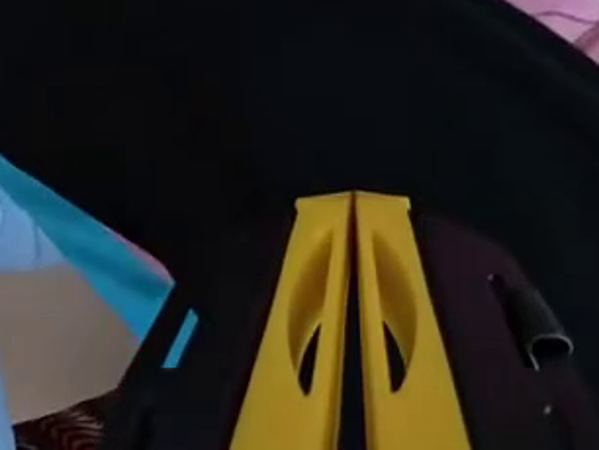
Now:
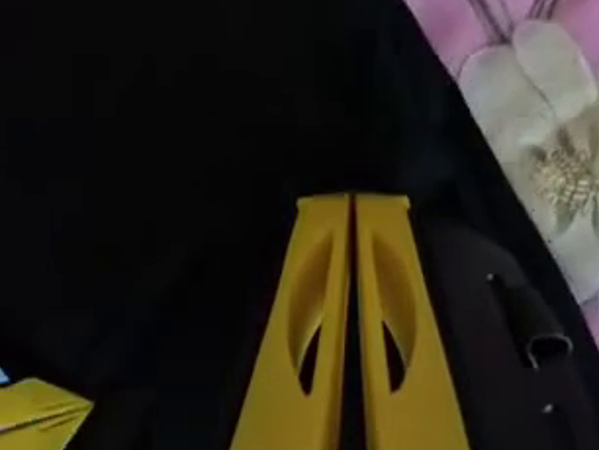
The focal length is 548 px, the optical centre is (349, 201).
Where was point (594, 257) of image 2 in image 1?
out of view
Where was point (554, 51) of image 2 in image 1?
out of view
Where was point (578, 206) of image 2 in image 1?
out of view
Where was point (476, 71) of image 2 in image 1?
out of view
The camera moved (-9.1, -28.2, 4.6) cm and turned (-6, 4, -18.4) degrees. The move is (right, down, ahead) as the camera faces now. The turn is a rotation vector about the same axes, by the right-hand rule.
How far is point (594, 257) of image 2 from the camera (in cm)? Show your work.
Same point in image 1: out of view, so can't triangulate
Estimated depth ~ 18.7 cm
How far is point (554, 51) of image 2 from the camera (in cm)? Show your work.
Same point in image 1: out of view, so can't triangulate
Estimated depth ~ 18.6 cm
